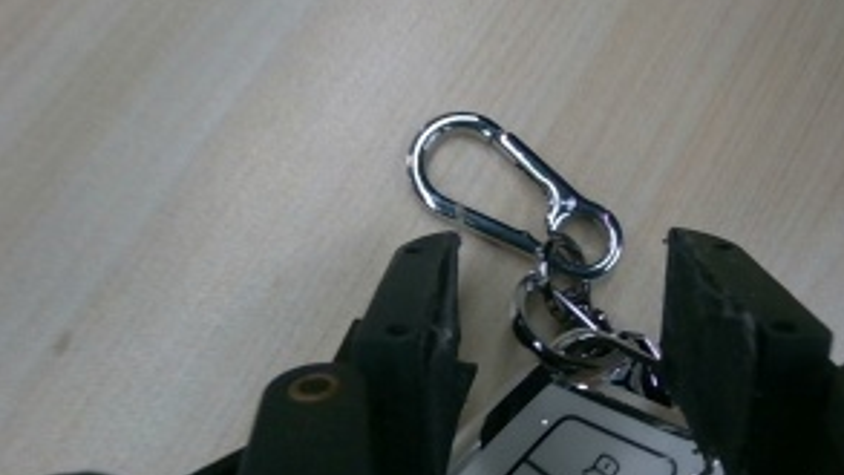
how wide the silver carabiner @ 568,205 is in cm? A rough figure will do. approx. 2 cm
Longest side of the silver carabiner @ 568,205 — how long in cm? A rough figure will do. approx. 5 cm
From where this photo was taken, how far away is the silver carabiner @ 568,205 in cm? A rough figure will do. approx. 13 cm
